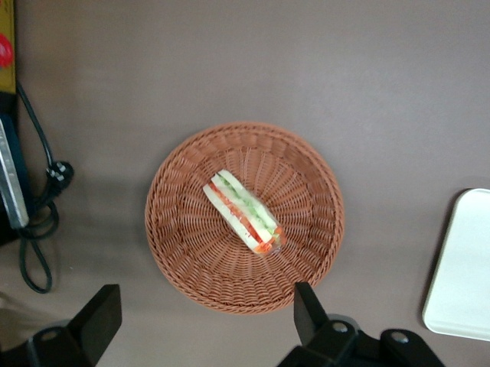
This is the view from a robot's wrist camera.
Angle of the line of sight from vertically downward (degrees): 9
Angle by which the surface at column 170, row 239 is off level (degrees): 61
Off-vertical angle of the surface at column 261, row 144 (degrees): 38
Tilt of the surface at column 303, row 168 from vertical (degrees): 30
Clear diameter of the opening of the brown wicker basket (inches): 11
